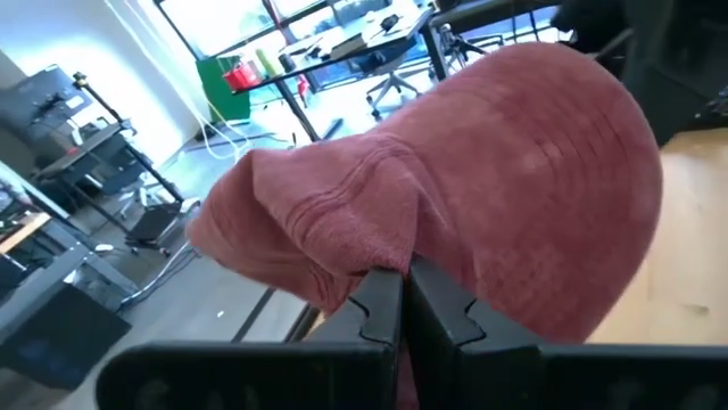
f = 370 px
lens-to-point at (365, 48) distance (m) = 2.09
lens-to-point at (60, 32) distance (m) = 3.55
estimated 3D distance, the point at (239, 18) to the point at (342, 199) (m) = 4.56
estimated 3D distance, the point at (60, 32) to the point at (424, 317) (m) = 4.91
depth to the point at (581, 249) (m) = 0.12
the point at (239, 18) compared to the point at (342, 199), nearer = point at (342, 199)
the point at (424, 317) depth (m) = 0.08
